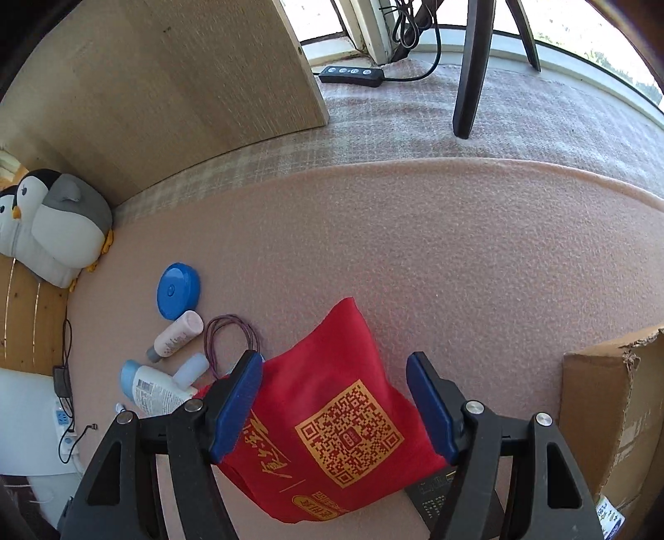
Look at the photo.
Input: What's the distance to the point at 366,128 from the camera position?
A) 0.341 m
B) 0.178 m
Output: B) 0.178 m
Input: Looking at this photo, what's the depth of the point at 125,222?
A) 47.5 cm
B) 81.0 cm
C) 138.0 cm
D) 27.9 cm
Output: D) 27.9 cm
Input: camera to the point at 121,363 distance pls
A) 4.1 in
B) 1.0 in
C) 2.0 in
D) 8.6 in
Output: D) 8.6 in
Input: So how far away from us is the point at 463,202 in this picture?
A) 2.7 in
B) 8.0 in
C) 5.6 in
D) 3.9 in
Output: C) 5.6 in
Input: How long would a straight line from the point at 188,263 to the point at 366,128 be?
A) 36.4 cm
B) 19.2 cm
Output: B) 19.2 cm
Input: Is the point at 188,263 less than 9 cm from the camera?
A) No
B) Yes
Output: A) No
